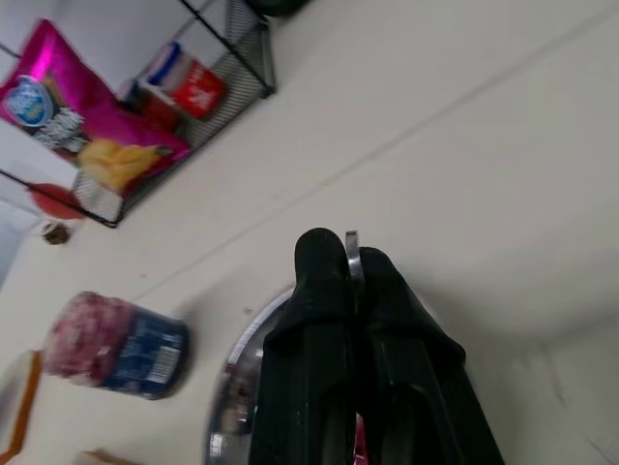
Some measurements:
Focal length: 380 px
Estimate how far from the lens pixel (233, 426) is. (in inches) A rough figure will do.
8

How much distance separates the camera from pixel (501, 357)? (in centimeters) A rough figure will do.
15

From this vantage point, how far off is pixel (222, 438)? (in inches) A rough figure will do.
8

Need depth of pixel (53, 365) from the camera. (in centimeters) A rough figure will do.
24

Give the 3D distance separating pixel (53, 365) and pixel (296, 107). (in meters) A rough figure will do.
0.28

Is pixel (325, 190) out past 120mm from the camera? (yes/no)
yes

